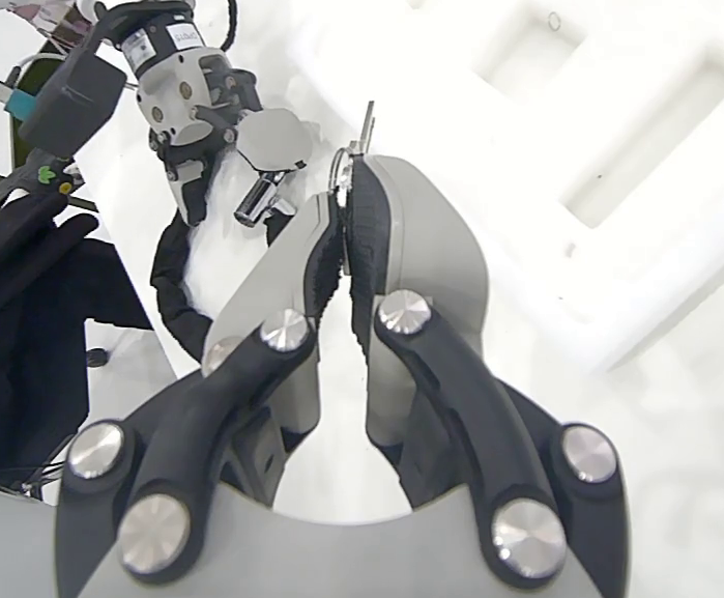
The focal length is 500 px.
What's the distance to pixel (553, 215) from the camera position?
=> That's 24.7 centimetres.
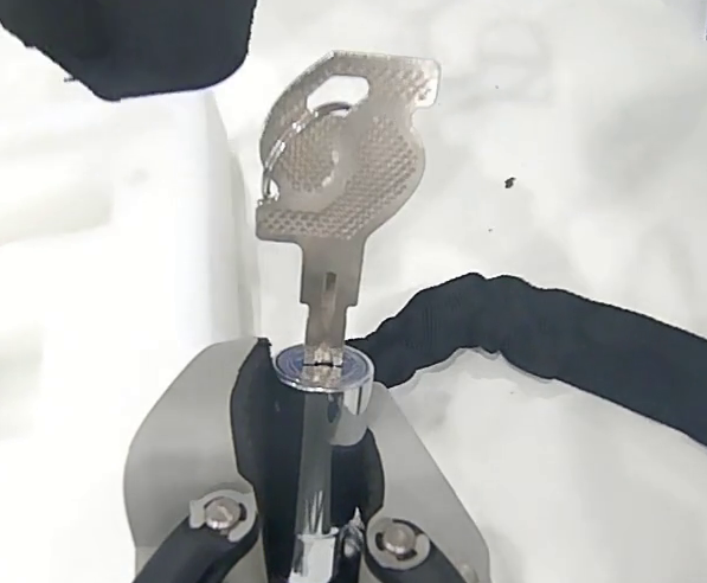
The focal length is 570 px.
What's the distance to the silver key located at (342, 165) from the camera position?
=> That's 10.1 centimetres.
